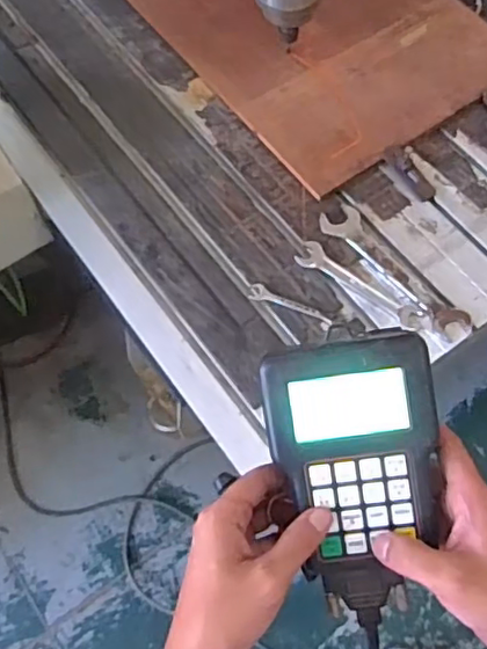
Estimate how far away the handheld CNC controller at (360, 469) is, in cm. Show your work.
Edge pixels: (337, 340), (378, 611)
Real size parallel to the image plane ≈ 17.7 cm
Size in the image = √((378 - 337)² + (611 - 340)²) = 274 px
Focal length ≈ 680 px
Distance = focal length · real size / size in the image = 680 · 17.7 / 274 = 43.9 cm
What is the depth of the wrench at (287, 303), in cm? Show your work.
Edge pixels: (249, 288), (332, 324)
Real size parallel to the image plane ≈ 11.8 cm
Size in the image = √((332 - 249)² + (324 - 288)²) = 90 px
Distance = focal length · real size / size in the image = 680 · 11.8 / 90 = 89.2 cm
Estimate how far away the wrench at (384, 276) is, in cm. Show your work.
Edge pixels: (323, 211), (459, 340)
Real size parallel to the image plane ≈ 25.4 cm
Size in the image = √((459 - 323)² + (340 - 211)²) = 187 px
Distance = focal length · real size / size in the image = 680 · 25.4 / 187 = 92.4 cm
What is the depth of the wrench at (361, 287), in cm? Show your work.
Edge pixels: (304, 251), (427, 325)
Real size parallel to the image plane ≈ 19.4 cm
Size in the image = √((427 - 304)² + (325 - 251)²) = 144 px
Distance = focal length · real size / size in the image = 680 · 19.4 / 144 = 91.6 cm
